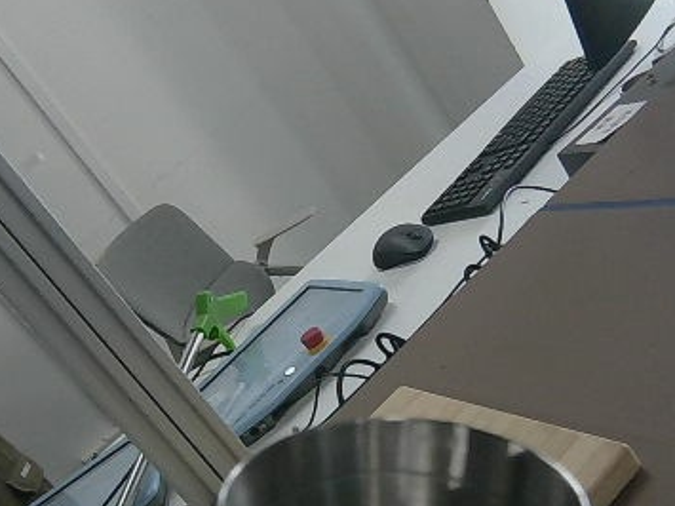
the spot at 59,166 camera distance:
2495 mm
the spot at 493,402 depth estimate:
626 mm
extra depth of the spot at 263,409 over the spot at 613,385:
480 mm
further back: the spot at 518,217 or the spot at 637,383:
The spot at 518,217
